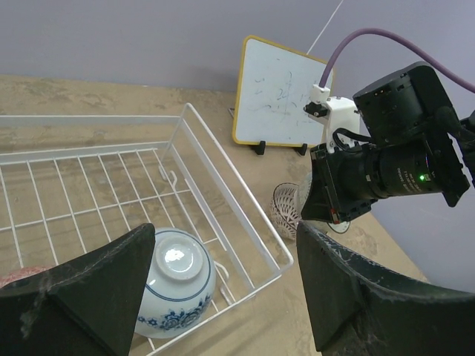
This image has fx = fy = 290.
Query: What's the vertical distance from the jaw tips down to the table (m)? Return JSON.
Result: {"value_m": 0.240}
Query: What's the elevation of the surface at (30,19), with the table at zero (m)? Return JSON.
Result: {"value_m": 0.092}
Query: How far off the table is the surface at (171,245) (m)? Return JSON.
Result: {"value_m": 0.098}
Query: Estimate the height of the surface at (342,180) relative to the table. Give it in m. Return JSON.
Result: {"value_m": 0.194}
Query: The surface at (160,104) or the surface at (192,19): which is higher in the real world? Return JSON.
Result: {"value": "surface at (192,19)"}
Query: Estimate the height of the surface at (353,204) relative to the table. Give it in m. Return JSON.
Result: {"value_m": 0.177}
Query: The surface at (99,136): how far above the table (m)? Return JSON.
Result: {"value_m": 0.000}
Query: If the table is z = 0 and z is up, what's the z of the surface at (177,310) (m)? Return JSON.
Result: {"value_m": 0.081}
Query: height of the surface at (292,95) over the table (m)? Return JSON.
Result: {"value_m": 0.116}
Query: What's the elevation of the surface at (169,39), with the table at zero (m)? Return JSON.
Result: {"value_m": 0.105}
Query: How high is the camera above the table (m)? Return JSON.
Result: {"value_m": 0.352}
